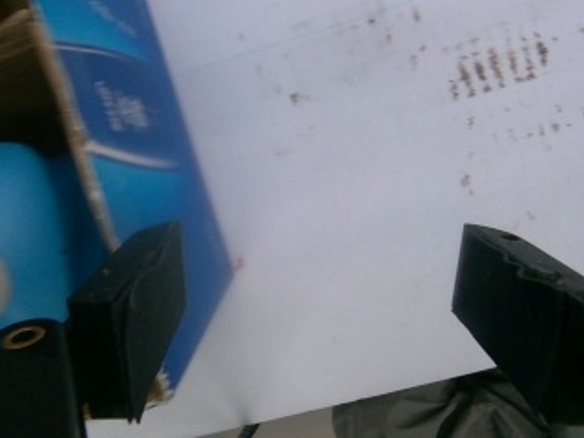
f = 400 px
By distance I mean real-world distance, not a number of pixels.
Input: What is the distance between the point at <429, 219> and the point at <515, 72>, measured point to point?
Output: approx. 123 mm
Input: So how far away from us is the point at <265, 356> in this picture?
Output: approx. 336 mm
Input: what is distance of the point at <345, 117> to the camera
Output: approx. 297 mm
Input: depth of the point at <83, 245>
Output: approx. 163 mm
